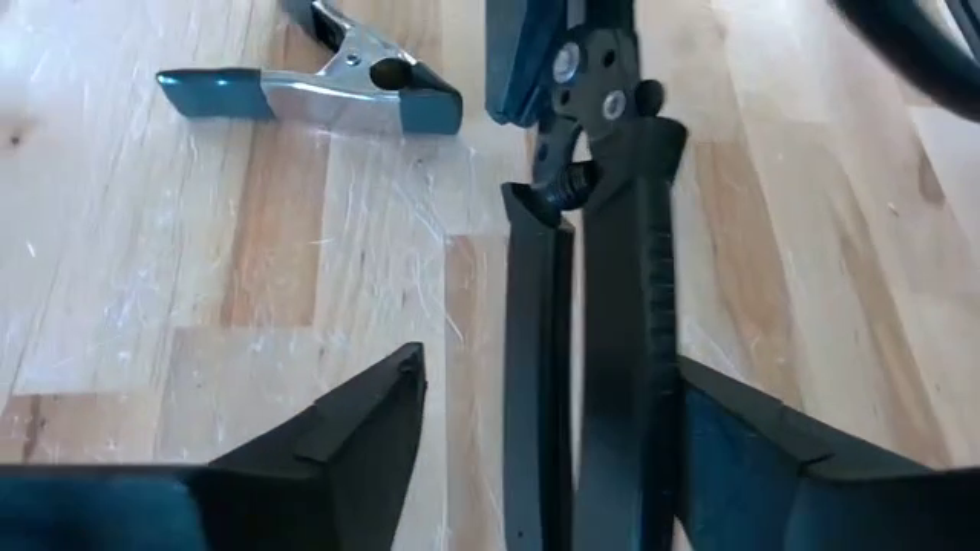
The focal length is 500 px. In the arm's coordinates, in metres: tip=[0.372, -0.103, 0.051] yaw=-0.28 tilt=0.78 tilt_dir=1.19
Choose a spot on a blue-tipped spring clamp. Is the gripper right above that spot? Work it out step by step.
Blue-tipped spring clamp: at (305, 84)
Spot straight below the gripper: (539, 366)
Offset right in the picture ≈ -0.075 m
Offset up in the picture ≈ 0.109 m
Picture right, in the arm's axes = (cos(yaw), sin(yaw)) = (cos(-0.28), sin(-0.28)) = (0.961, -0.276)
Picture up, in the arm's axes = (-sin(yaw), cos(yaw)) = (0.276, 0.961)
Move = offset right × picture right + offset up × picture up = -0.075 × (0.961, -0.276) + 0.109 × (0.276, 0.961) = (-0.042, 0.125) m
Goal = tip + move = (0.372, -0.103) + (-0.042, 0.125) = (0.330, 0.022) m
Length of the move = √((-0.042)² + 0.125²) = 0.132 m
Lined up (within 0.02 m)? 0.132 ≥ 0.02, so no
